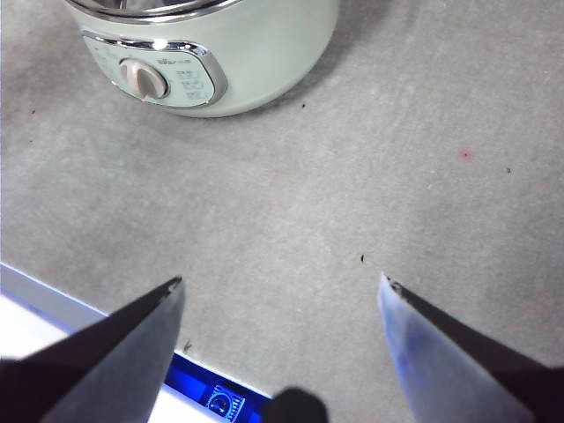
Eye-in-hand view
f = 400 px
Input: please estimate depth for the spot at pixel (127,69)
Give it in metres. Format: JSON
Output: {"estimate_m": 0.320}
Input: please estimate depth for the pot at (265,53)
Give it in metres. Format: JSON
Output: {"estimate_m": 0.325}
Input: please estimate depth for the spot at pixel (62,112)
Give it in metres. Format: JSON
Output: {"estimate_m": 0.432}
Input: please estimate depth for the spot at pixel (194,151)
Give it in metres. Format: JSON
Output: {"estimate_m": 0.393}
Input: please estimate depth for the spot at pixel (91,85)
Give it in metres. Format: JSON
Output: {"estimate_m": 0.440}
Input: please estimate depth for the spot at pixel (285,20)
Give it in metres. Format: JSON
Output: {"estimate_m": 0.312}
